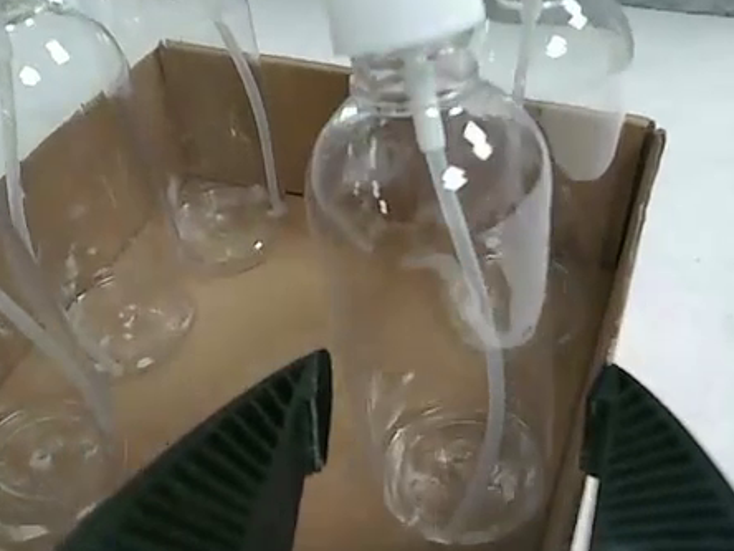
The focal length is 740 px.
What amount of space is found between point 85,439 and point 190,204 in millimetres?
85

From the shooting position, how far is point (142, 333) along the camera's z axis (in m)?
0.226

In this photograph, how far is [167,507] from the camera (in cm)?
9.4

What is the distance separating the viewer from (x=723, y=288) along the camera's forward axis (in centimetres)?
22.6

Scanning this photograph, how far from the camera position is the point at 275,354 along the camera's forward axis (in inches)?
8.88

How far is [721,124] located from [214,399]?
210 millimetres

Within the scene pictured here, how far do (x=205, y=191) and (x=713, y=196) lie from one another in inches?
6.84

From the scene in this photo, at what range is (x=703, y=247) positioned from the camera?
0.779 ft

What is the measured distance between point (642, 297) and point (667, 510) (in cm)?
14.5

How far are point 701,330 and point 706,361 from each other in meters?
0.011

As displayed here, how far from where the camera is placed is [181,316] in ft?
0.758

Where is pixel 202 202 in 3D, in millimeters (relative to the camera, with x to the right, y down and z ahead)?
(-56, -25, 254)

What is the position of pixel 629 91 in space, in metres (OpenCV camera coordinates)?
(0.106, -0.075, 0.298)

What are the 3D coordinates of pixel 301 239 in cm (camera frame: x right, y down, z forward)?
(-2.3, -1.3, 25.8)

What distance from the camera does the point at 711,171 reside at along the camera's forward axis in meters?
0.261

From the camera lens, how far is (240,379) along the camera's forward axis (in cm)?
22.0

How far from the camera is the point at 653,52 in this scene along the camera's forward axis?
1.038ft
